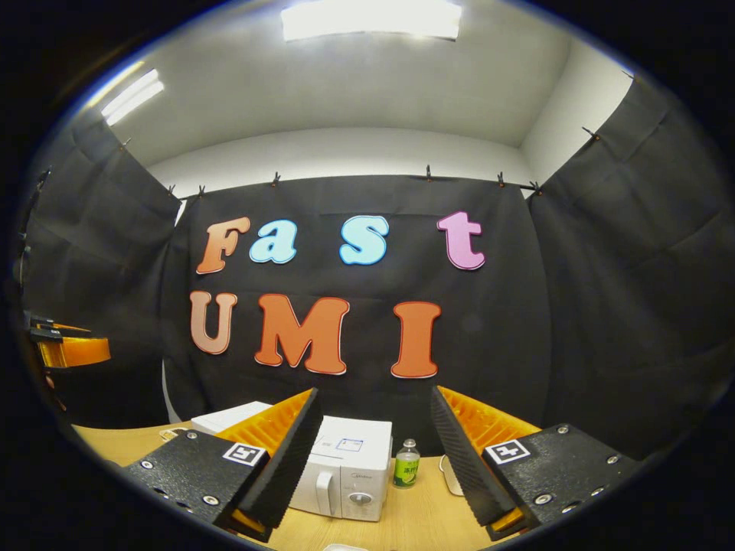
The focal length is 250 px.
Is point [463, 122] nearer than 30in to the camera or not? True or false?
false
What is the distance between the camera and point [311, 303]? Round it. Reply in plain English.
It's about 33in away.
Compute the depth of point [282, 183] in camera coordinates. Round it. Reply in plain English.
The depth is 43in.
